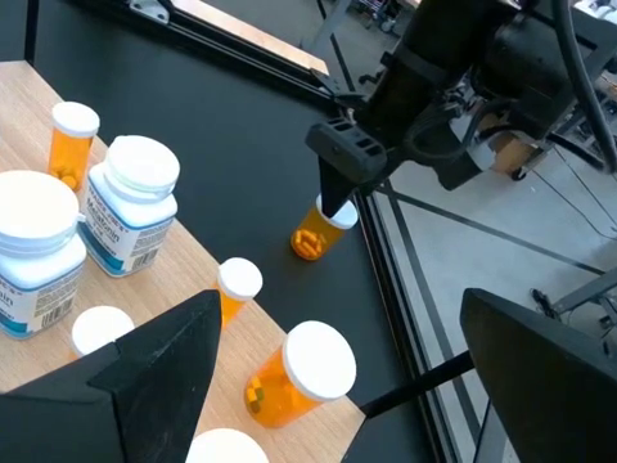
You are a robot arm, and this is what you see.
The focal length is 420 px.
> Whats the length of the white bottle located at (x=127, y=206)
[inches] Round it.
~4 in
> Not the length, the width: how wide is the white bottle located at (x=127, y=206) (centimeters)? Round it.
~5 cm
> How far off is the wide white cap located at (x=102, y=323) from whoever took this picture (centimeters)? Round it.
~19 cm
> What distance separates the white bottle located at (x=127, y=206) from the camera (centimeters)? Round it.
~23 cm
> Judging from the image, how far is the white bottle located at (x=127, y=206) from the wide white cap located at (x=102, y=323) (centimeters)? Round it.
~7 cm
